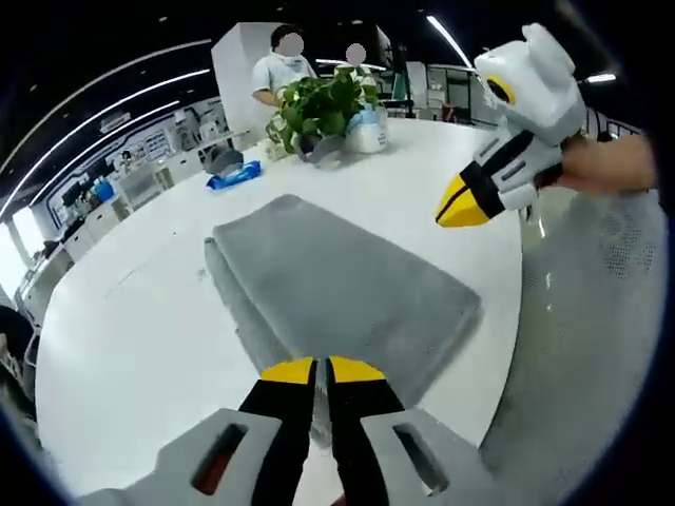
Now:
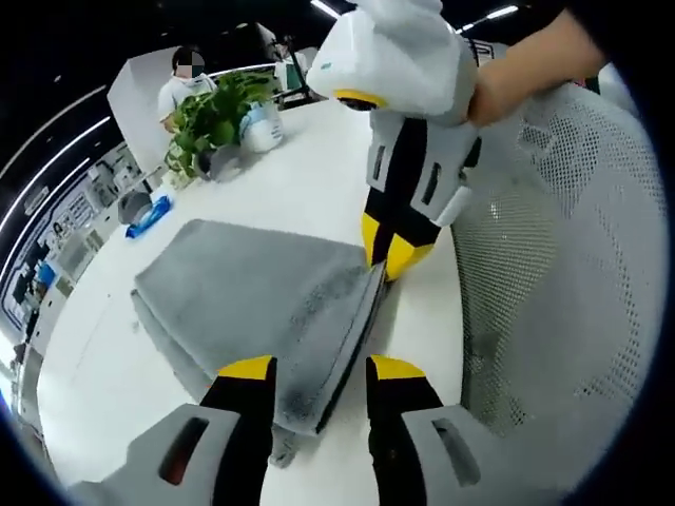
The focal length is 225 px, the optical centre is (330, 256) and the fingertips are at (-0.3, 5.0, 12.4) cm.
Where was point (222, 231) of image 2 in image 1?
[319, 216]
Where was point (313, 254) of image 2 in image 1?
[412, 272]
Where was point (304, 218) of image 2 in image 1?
[400, 231]
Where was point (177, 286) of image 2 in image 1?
[263, 252]
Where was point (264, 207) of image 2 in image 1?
[363, 207]
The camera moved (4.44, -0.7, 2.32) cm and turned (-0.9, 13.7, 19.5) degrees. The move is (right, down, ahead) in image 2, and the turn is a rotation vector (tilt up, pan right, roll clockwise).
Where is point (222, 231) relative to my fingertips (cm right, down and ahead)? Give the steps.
Match in image 1: (319, 216)
Lens distortion: too large to triangulate
Estimated depth ≈ 28.6 cm
Right of the camera ≈ -15.2 cm
Down from the camera ≈ -3.5 cm
From the fingertips = (right, down, depth) − fingertips = (-15.2, -3.5, 28.6) − (-0.3, 5.0, 12.4) = (-14.9, -8.5, 16.2) cm
If I closed now, would that point be between the fingertips? no
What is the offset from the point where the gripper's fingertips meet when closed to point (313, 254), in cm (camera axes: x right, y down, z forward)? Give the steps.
Match in image 1: (412, 272)
Lens distortion: too large to triangulate
Estimated depth ≈ 21.8 cm
Right of the camera = (x − centre x) × depth / focal length = (313 − 330) × 21.8 / 225 = -1.6 cm
Down from the camera = (y − centre y) × depth / focal length = (254 − 256) × 21.8 / 225 = -0.2 cm
From the fingertips = (right, down, depth) − fingertips = (-1.6, -0.2, 21.8) − (-0.3, 5.0, 12.4) = (-1.3, -5.2, 9.4) cm
If I closed now, would that point be between the fingertips? no
